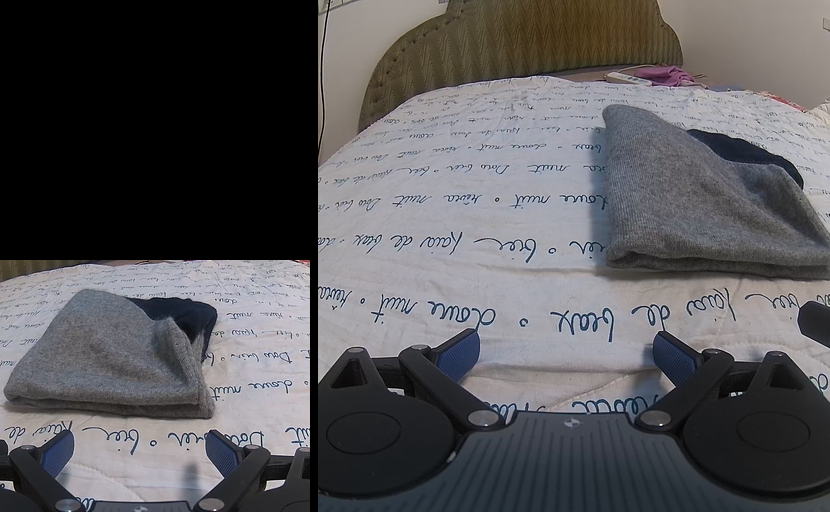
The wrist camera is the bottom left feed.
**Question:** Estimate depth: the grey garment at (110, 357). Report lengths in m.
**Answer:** approximately 0.249 m

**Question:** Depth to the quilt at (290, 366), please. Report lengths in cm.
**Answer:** approximately 26.4 cm

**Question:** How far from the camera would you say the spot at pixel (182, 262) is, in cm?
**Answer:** approximately 75.8 cm

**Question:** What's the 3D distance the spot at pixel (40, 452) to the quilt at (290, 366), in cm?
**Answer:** approximately 27.7 cm

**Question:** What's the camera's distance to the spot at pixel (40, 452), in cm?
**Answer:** approximately 8.9 cm

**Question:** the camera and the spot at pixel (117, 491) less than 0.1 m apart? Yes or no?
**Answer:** no

